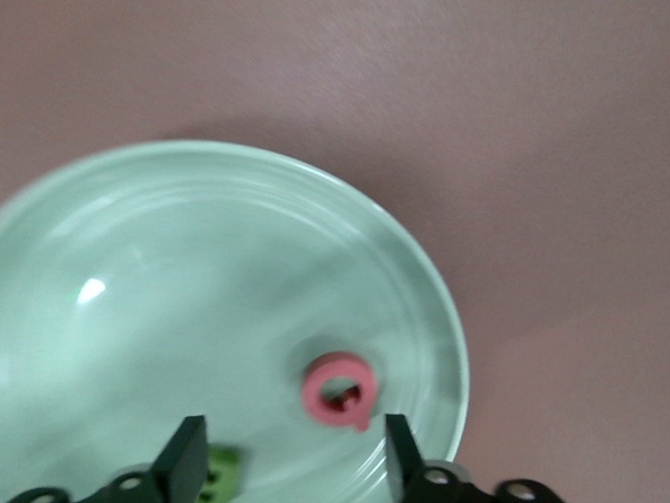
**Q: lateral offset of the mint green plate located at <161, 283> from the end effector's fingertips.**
54 mm left

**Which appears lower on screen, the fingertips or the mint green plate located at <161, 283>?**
the fingertips

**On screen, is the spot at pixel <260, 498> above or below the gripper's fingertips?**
below

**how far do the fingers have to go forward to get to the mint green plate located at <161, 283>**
16 mm

